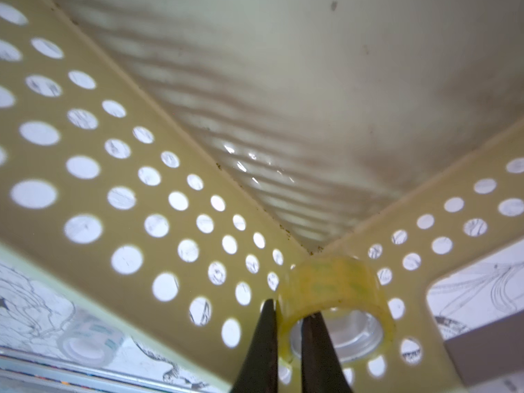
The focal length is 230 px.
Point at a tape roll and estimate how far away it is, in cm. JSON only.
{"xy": [91, 342], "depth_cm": 22.4}
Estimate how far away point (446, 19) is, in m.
0.10
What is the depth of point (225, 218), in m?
0.14
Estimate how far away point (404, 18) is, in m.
0.10
